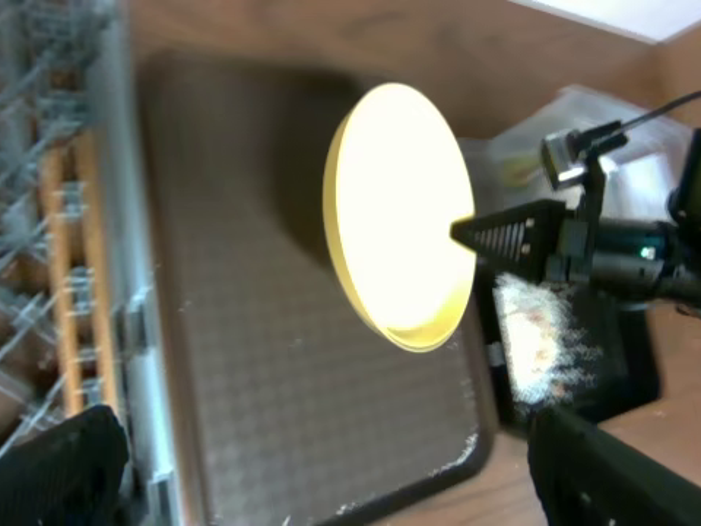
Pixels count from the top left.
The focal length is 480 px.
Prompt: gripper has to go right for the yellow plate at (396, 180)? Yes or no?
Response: Yes.

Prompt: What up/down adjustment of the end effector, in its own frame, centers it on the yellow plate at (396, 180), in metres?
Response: You'd move 0.028 m down.

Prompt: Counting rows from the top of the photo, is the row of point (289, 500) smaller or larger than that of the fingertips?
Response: The row number is larger for point (289, 500).

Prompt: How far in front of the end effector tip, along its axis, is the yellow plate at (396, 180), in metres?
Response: 0.275 m along the approach axis.

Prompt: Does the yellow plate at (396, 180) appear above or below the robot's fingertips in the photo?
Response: In the photo, the yellow plate at (396, 180) is above the robot's fingertips.

